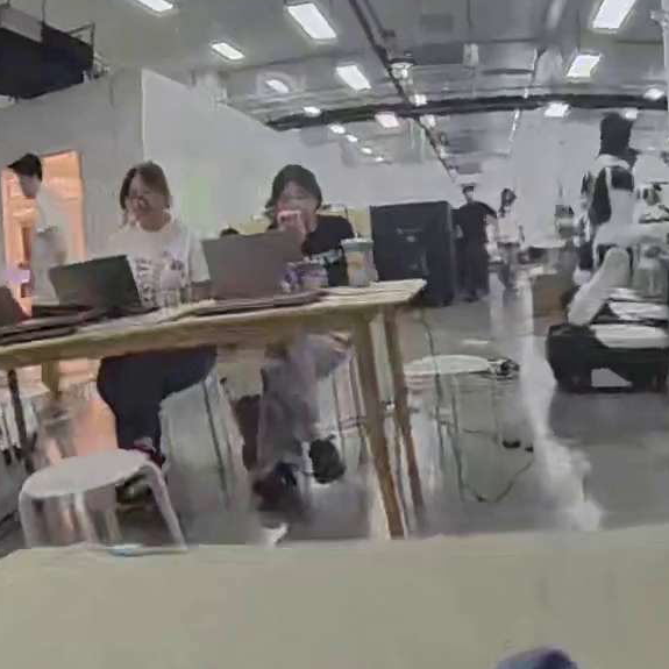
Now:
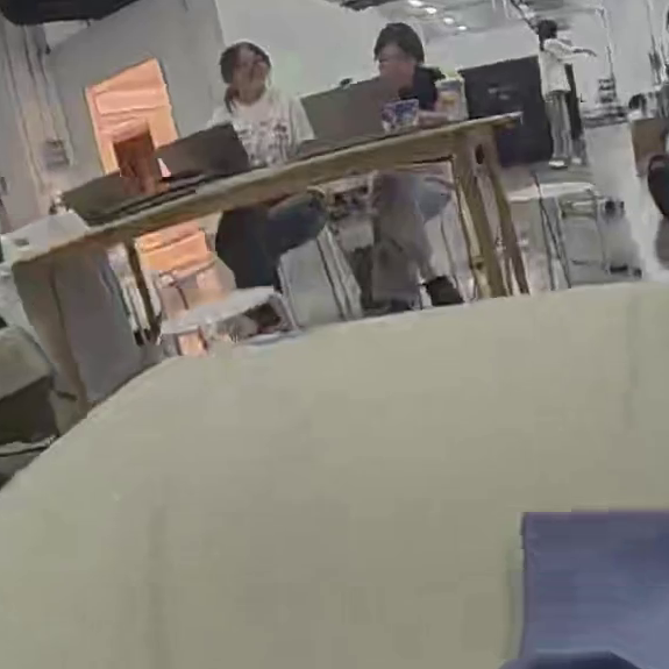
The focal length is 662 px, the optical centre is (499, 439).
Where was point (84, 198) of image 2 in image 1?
out of view
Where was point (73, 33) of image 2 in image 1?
[1, 107]
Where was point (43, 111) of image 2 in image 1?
out of view
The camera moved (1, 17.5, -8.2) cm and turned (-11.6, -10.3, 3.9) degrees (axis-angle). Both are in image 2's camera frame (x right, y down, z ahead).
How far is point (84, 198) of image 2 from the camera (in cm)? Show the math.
Same point in image 1: out of view, so can't triangulate
Estimated depth ≈ 204.3 cm
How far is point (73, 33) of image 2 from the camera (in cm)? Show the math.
Same point in image 1: (1, 107)
Lens distortion: too large to triangulate
Estimated depth ≈ 524.9 cm
